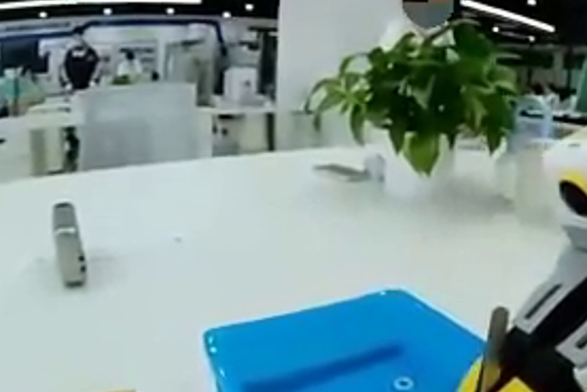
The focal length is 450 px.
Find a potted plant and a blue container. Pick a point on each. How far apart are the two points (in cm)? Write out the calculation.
Potted plant: at (437, 87), depth ≈ 73.2 cm
Blue container: at (338, 386), depth ≈ 31.2 cm
Gap across the image ≈ 34.9 cm
Depth gap = 73.2 − 31.2 = 42.0 cm
Straight-line distance = √(gap across the image² + depth gap²) = √(34.9² + 42.0²) = 54.6 cm
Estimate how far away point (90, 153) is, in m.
1.418
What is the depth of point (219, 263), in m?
0.526
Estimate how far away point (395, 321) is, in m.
0.360
